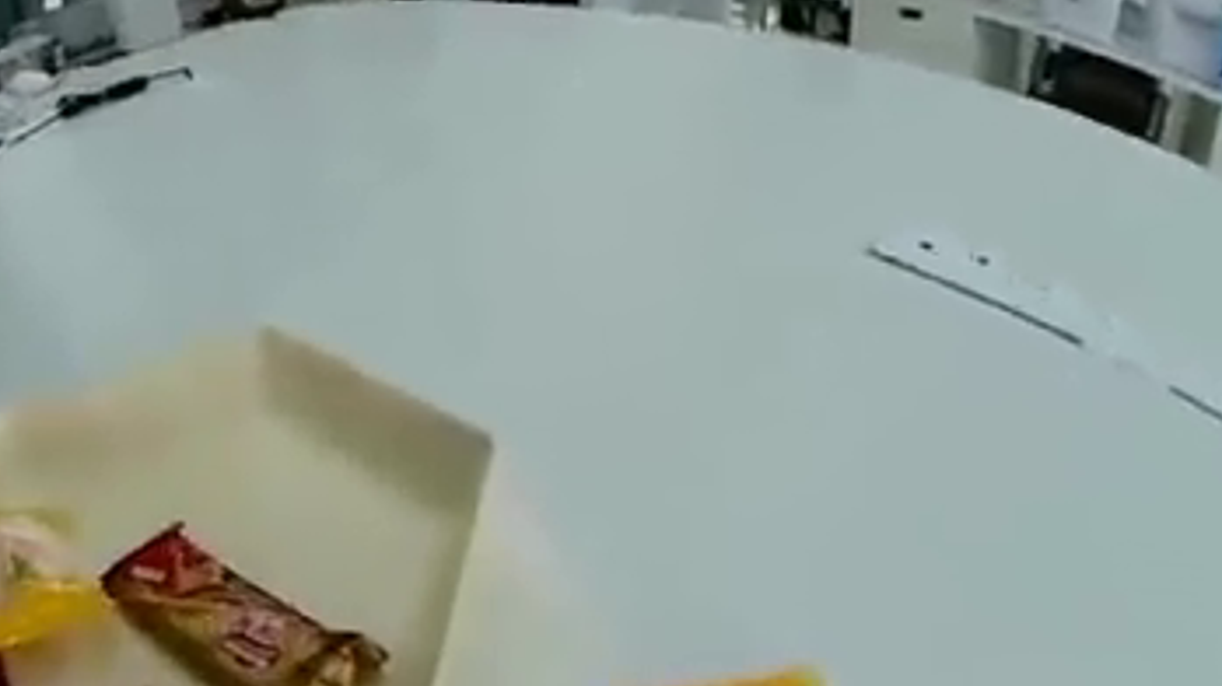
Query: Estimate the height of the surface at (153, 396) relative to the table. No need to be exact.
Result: 2 centimeters
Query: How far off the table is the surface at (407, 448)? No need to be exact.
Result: 2 centimeters
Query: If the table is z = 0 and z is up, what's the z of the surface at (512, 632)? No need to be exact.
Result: 0 centimeters
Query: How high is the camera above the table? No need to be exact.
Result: 16 centimeters
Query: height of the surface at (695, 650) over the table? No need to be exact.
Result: 0 centimeters
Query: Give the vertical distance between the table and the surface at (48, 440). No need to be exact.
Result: 2 centimeters
